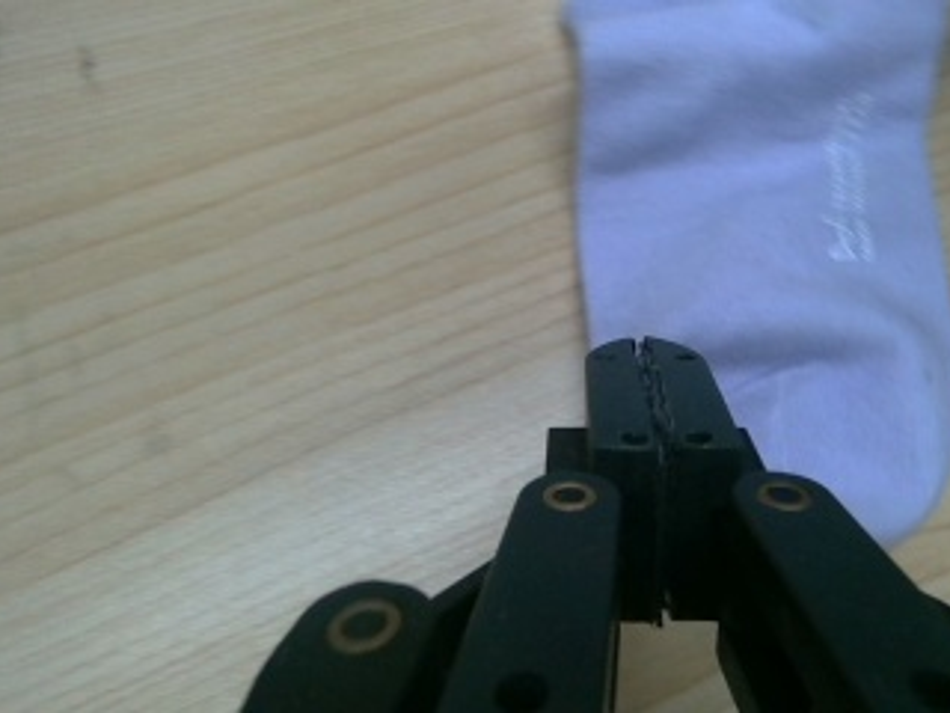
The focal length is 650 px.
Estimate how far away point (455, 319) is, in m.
0.14
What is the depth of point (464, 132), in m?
0.15
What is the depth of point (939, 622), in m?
0.05
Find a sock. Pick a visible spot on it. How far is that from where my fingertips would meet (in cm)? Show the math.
Where the fingertips would meet: at (628, 399), depth ~ 11.4 cm
Sock: at (764, 251), depth ~ 12.6 cm
Forward = object depth - fingertip depth = 12.6 - 11.4 = 1.2 cm
Right of the fingertips ~ 2.8 cm
Down from the fingertips ~ -2.8 cm
Total distance = sqrt(forward**2 + right**2 + down**2) = sqrt(1.2**2 + 2.8**2 + (-2.8)**2) = 4.1 cm
